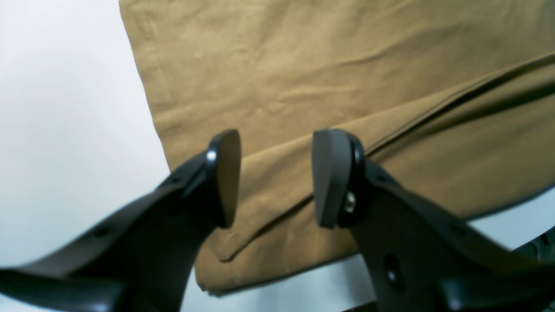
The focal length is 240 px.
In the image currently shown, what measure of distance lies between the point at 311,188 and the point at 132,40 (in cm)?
20.7

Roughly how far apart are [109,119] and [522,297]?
262 mm

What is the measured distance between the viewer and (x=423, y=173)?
0.616 ft

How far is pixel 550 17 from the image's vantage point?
0.202 meters

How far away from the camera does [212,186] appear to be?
87mm

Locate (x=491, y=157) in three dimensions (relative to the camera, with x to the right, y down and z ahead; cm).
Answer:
(16.8, 0.0, 18.7)

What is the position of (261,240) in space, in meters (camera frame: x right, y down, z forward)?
(-0.017, 0.065, 0.187)

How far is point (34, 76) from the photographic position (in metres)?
0.214

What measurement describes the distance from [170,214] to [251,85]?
151 millimetres

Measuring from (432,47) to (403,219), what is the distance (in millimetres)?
194

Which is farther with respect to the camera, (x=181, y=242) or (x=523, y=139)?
(x=523, y=139)

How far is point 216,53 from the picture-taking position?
20.5cm

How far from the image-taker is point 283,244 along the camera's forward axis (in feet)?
0.611

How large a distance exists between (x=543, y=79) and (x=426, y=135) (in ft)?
0.354

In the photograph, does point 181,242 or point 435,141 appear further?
point 435,141

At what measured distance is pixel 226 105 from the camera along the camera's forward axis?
201 millimetres

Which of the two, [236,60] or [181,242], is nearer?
[181,242]

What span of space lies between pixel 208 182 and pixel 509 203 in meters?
0.229

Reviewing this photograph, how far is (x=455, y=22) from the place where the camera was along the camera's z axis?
0.199m

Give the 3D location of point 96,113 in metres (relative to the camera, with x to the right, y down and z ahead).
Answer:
(-0.165, -0.040, 0.207)

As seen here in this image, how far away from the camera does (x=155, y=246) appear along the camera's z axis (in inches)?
2.63
